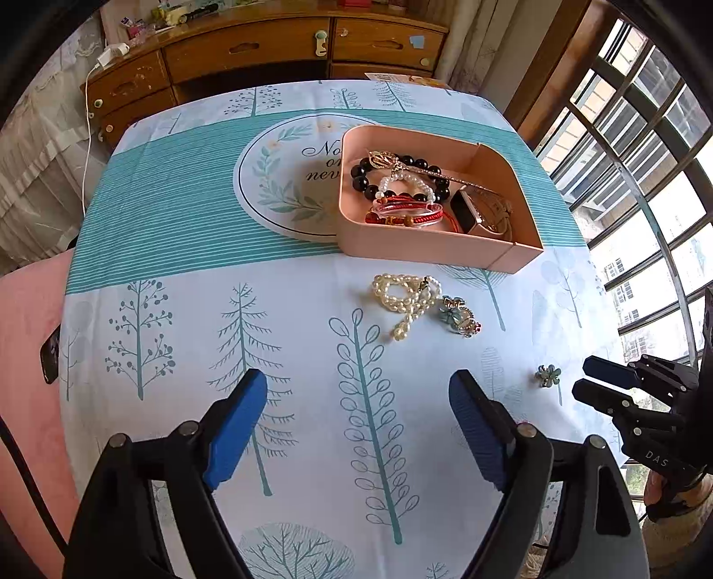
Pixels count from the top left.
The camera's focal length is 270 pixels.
Q: How far from the camera would you say the point at (405, 144) is?
A. 12 cm
B. 24 cm
A: B.
Q: Say the depth of the point at (132, 368).
A. 17 cm
B. 9 cm
A: A.
Q: Find the depth of the point at (337, 69).
A. 110 cm
B. 60 cm
C. 202 cm
A: B.
Q: Determine whether the point at (131, 339) is positioned at a distance of less than 10 cm from the camera.
A. No
B. Yes
A: A.
Q: Which one is more distant from the lens: the point at (364, 354) or the point at (468, 213)?
A. the point at (468, 213)
B. the point at (364, 354)
A: A.
Q: Could you estimate how far the point at (342, 445) is from the camera?
A. 10 cm
B. 17 cm
C. 52 cm
D. 30 cm
A: B.
Q: How far apart, point to point, are the point at (405, 144) and the point at (364, 354)?
A. 21 cm
B. 14 cm
A: A.
